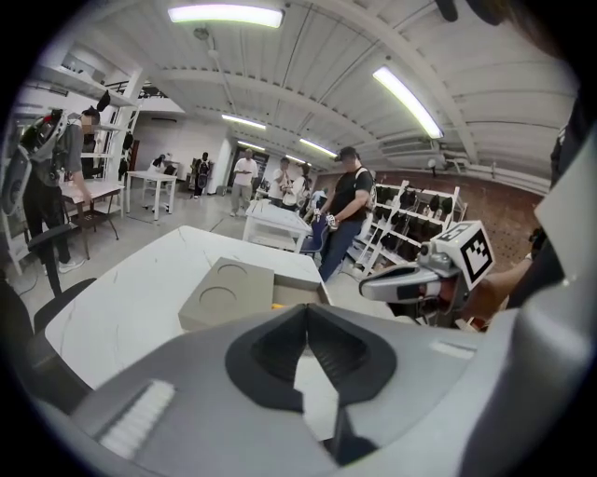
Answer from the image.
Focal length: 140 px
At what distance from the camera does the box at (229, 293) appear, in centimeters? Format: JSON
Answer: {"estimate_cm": 29.9}
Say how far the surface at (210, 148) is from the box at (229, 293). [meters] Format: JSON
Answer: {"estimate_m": 6.098}
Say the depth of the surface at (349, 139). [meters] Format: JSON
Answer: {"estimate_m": 3.192}
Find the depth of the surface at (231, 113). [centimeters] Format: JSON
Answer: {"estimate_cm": 316.3}
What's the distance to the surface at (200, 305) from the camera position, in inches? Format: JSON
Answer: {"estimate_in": 9.2}
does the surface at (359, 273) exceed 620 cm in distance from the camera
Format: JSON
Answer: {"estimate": false}
